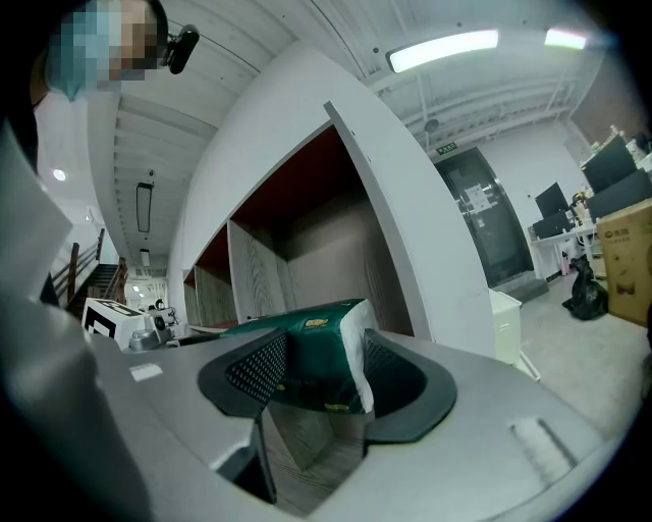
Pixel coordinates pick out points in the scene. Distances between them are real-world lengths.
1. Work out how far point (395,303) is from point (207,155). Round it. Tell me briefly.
Somewhere around 1.86 metres.
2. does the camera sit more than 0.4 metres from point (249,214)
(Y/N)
N.
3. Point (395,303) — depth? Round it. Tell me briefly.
Roughly 0.22 metres.
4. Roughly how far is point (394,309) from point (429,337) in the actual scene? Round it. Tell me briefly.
Looks like 0.14 metres.
